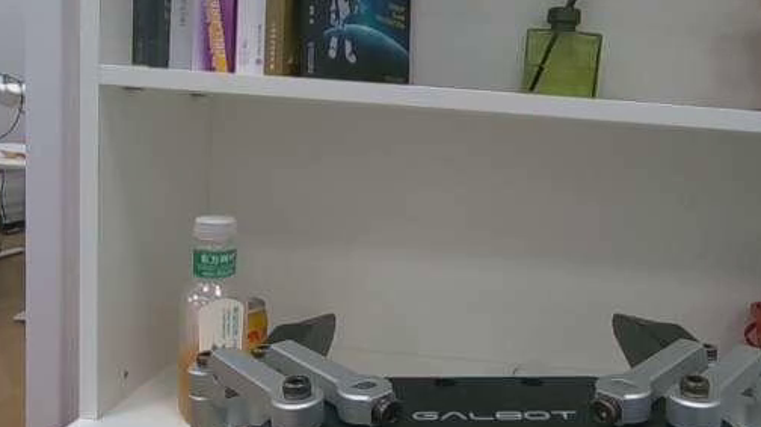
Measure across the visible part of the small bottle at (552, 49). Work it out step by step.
Actual size ≈ 8.8 cm
Endpoints: (524, 48), (599, 53)
Size in pixels = √((599 − 524)² + (53 − 48)²) = 75 px
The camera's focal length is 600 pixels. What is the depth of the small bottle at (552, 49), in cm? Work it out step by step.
Depth = focal length × actual size ÷ size in pixels = 600 × 8.8 ÷ 75 = 70.4 cm
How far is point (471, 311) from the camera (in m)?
0.78
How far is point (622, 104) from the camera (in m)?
0.48
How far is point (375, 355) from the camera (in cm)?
78.5
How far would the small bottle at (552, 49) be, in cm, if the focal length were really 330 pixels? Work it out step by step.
Depth = focal length × actual size ÷ size in pixels = 330 × 8.8 ÷ 75 = 38.7 cm
